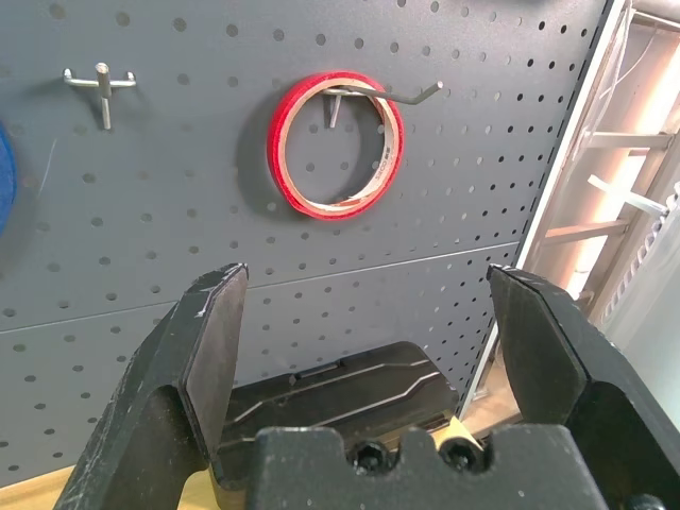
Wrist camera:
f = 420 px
What's the camera's distance to the point at (619, 132) in cm?
=> 73.2 cm
does the camera sit more than 40 cm from the point at (346, 23)
=> No
Report the depth value at the point at (131, 458). Measure in cm.
=> 6.6 cm
Which is farther out, the point at (561, 60) or the point at (426, 24)?
=> The point at (561, 60)
Estimate depth: the point at (32, 155). Measure in cm.
=> 19.8 cm
Camera-to-point at (262, 63) range in cm?
=> 22.7 cm
